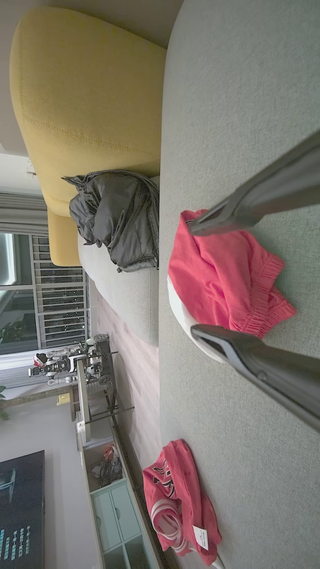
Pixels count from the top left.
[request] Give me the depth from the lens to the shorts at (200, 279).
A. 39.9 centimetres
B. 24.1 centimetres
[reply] B.
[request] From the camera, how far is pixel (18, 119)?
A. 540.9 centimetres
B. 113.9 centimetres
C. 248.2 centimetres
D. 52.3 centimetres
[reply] D.
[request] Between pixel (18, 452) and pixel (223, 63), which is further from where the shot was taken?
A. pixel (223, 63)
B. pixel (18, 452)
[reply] B.
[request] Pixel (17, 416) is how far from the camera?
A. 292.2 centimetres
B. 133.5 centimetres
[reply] A.
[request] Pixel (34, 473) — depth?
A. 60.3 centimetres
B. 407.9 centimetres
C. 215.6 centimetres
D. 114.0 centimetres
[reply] C.
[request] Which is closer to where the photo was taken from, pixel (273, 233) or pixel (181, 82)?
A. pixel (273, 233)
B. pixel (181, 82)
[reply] A.
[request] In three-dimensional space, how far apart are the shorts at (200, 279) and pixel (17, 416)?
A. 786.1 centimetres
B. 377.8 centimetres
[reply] B.
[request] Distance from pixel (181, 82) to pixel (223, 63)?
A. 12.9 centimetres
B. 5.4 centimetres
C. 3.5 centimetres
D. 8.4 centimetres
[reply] A.
